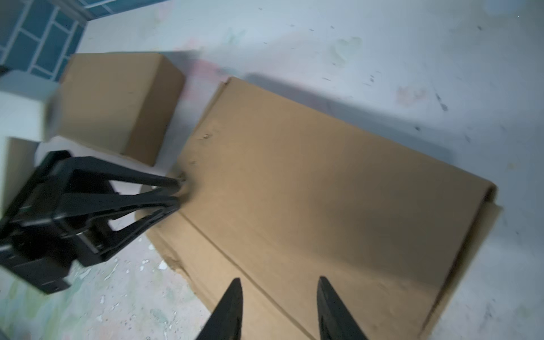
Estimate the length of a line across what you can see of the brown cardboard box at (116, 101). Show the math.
Real span: about 16.4 cm
Opposite edges: (102, 150), (131, 53)
Span in pixels = sqrt((131 - 102)^2 + (150 - 53)^2) = 101 px
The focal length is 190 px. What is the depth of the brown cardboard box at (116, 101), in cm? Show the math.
Depth = focal length * real span / span in pixels = 190 * 16.4 / 101 = 30.9 cm
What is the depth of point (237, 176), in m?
0.202
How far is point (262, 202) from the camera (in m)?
0.186
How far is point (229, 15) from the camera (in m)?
0.348
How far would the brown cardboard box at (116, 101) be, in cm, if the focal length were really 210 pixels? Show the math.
Depth = focal length * real span / span in pixels = 210 * 16.4 / 101 = 34.1 cm
